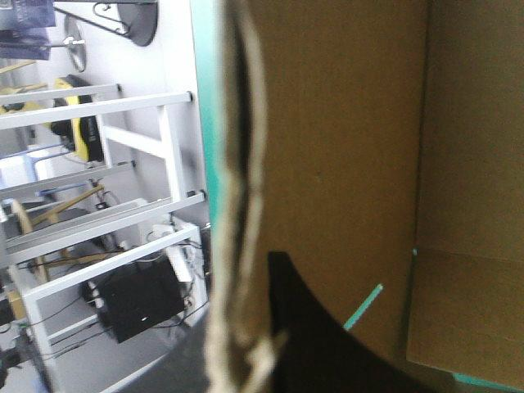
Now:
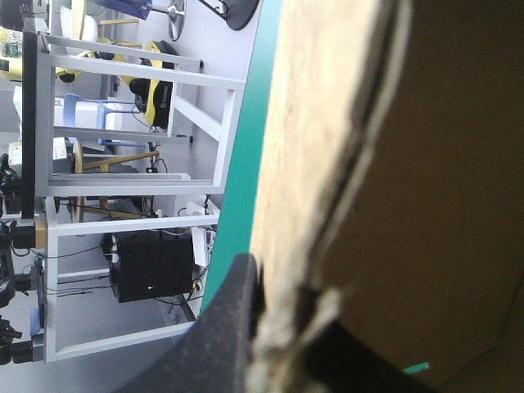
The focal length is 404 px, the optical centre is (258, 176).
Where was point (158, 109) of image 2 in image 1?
[88, 143]
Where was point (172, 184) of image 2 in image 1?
[131, 214]
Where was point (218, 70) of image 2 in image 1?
[138, 88]
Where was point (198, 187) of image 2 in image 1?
[159, 208]
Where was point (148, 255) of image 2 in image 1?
[131, 289]
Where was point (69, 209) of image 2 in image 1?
[31, 270]
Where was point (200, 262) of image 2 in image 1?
[184, 278]
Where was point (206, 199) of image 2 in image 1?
[170, 217]
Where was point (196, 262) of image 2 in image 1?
[181, 279]
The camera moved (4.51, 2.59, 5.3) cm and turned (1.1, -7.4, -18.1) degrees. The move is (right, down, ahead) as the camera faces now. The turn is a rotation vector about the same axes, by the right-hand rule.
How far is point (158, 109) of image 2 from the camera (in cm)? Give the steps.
Match in image 1: (88, 143)
Lens distortion: small
With the camera's turn undone = (88, 143) rotated by (-1.1, 7.4, 18.1) degrees = (162, 111)
Disparity in x = 162 − 158 = 4 px, too small to triangulate
Depth ≈ 417.9 cm
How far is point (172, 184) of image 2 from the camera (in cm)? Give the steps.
Match in image 1: (131, 214)
Lens distortion: small
With the camera's turn undone = (131, 214) rotated by (-1.1, 7.4, 18.1) degrees = (179, 188)
Disparity in x = 179 − 172 = 7 px, too small to triangulate
Depth ≈ 264.4 cm
